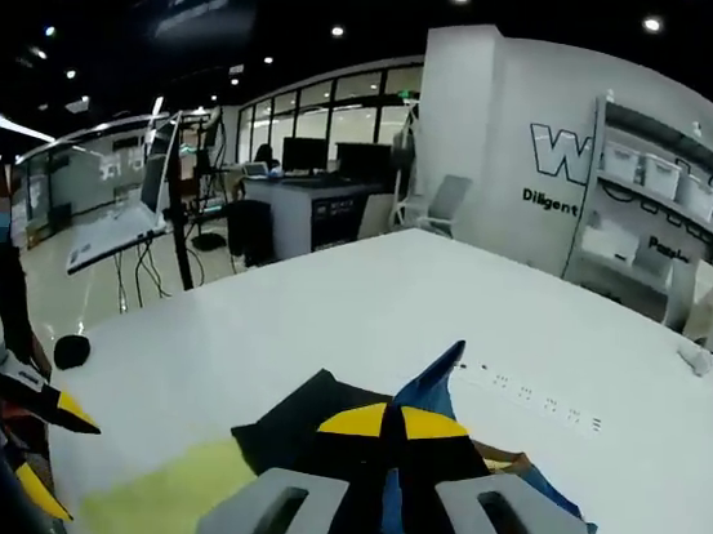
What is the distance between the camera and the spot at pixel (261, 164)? approximately 276 centimeters
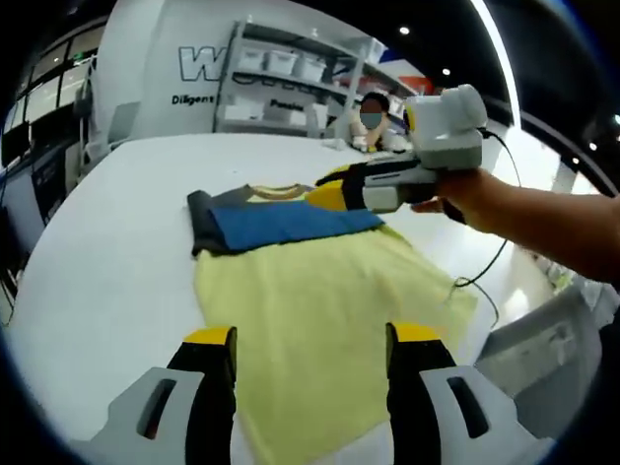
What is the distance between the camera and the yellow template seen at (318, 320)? approximately 20 centimeters
